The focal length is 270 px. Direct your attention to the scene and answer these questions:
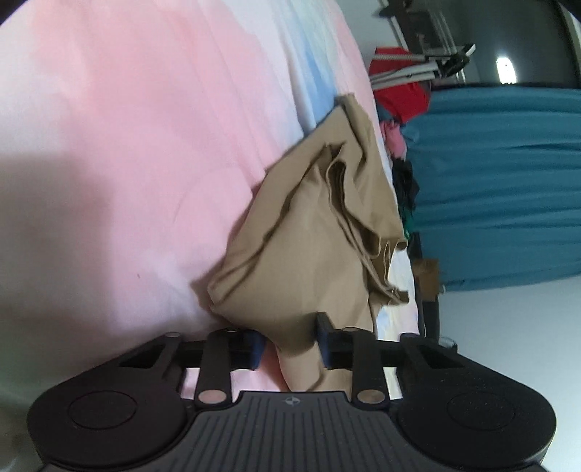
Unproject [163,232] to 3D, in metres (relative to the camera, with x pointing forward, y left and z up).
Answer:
(0.097, 0.050, 0.008)

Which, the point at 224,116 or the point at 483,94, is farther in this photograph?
the point at 483,94

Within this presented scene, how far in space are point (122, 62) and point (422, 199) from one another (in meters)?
1.924

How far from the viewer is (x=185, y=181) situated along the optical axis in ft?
0.352

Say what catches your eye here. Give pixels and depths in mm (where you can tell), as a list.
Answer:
- metal stand (417,69): 829 mm
- crumpled tan garment (309,225)
- teal curtain (500,189): 1401 mm

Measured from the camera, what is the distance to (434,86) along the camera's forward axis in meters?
1.235

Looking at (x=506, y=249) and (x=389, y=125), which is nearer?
(x=389, y=125)

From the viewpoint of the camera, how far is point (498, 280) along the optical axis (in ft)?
5.805

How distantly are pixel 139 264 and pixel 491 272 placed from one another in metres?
2.405

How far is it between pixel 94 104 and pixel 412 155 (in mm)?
1790

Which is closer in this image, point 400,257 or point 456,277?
point 400,257

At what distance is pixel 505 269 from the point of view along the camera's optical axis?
1709 mm

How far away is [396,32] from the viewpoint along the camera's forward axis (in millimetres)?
1101

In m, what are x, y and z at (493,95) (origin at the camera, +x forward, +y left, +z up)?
(1.040, -1.185, 0.931)

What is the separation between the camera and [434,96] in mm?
1200

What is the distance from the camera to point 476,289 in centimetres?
187.5

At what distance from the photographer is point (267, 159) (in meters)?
0.166

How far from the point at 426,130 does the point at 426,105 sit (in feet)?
1.050
